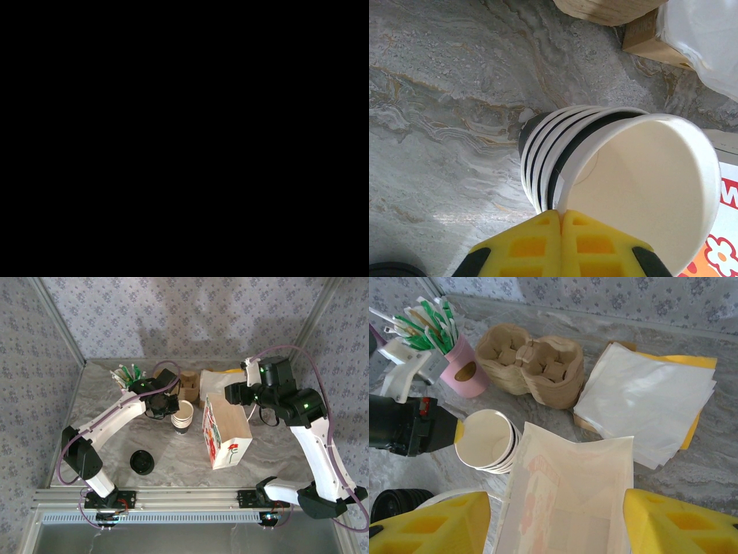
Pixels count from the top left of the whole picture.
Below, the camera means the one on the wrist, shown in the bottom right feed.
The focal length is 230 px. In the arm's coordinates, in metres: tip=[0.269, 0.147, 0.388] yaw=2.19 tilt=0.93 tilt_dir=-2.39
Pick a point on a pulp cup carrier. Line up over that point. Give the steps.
Pulp cup carrier: pixel (530, 363)
Spot straight below the gripper: (592, 525)
Error right in the picture ≈ -0.085 m
Error up in the picture ≈ 0.278 m
Picture right, in the arm's axes = (cos(yaw), sin(yaw)) = (cos(2.19), sin(2.19)) = (-0.580, 0.814)
Picture up, in the arm's axes = (-sin(yaw), cos(yaw)) = (-0.814, -0.580)
Move = error right × picture right + error up × picture up = -0.085 × (-0.580, 0.814) + 0.278 × (-0.814, -0.580) = (-0.177, -0.230) m
Target = tip + move = (0.269, 0.147) + (-0.177, -0.230) = (0.092, -0.083) m
Distance to move = √((-0.177)² + (-0.230)²) = 0.290 m
Lined up before moving (within 0.02 m)? 0.290 ≥ 0.02, so no
